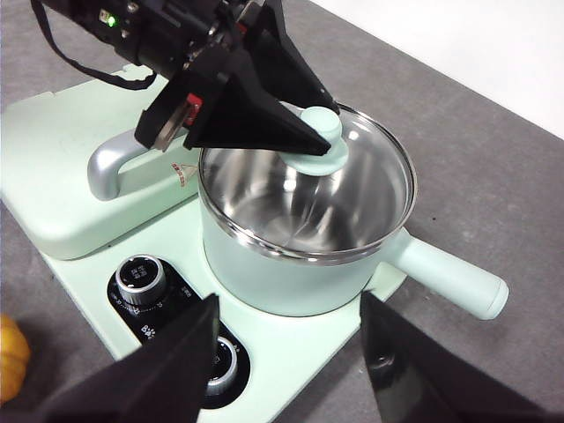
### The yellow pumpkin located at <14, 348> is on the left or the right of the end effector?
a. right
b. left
b

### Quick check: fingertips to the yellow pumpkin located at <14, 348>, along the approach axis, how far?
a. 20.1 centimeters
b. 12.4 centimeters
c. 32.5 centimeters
b

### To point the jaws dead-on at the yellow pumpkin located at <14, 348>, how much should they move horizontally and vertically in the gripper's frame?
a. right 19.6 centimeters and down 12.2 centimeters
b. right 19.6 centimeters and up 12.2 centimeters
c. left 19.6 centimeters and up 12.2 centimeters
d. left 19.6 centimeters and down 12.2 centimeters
d

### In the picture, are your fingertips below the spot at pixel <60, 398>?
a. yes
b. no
b

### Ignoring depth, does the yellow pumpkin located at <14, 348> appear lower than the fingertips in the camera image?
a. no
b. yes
b

